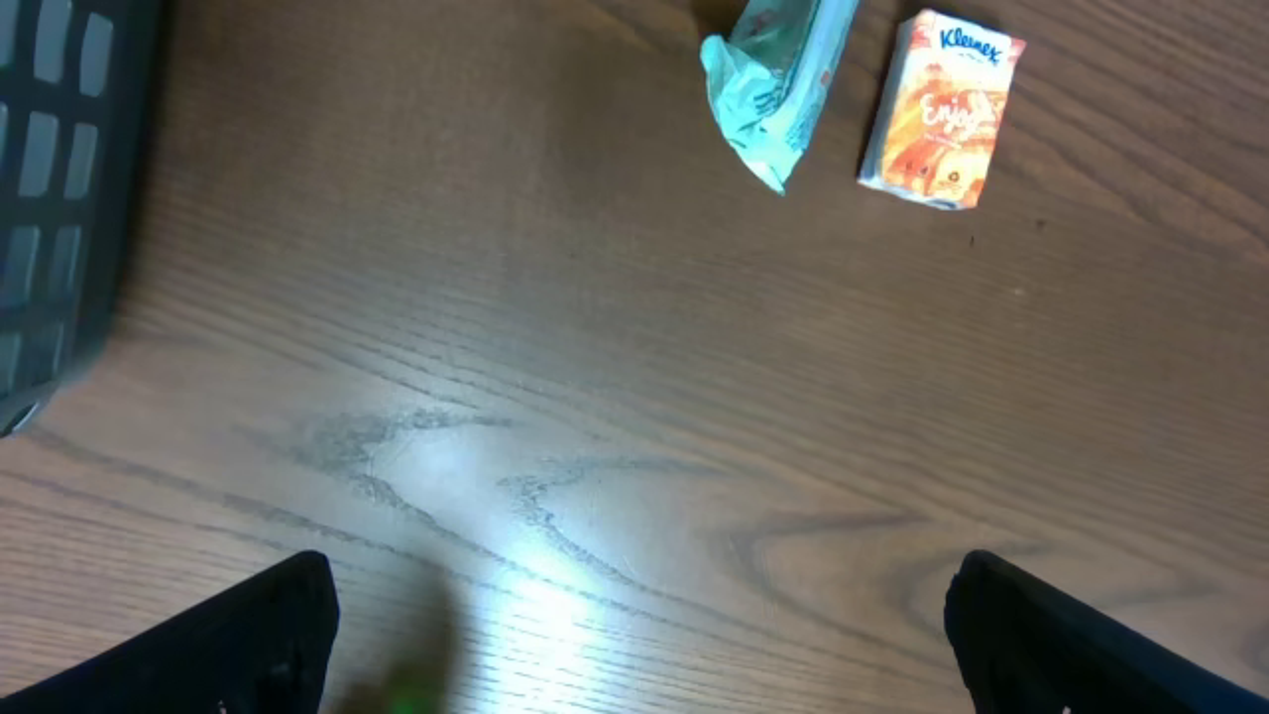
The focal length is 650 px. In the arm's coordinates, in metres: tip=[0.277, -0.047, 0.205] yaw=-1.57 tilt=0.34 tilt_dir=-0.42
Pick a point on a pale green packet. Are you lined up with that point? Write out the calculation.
Pale green packet: pixel (774, 66)
Spot straight below the gripper: (572, 363)
Gap right in the picture ≈ 0.081 m
Gap up in the picture ≈ 0.129 m
Picture right, in the arm's axes = (cos(yaw), sin(yaw)) = (cos(-1.57), sin(-1.57)) = (0.001, -1.000)
Picture up, in the arm's axes = (-sin(yaw), cos(yaw)) = (1.000, 0.001)
Move = gap right * picture right + gap up * picture up = 0.081 * (0.001, -1.000) + 0.129 * (1.000, 0.001) = (0.129, -0.081) m
New position = tip + move = (0.277, -0.047) + (0.129, -0.081) = (0.406, -0.128) m
Distance to move = sqrt(0.129^2 + (-0.081)^2) = 0.152 m
Lined up (within 0.02 m)? 0.152 >= 0.02, so no
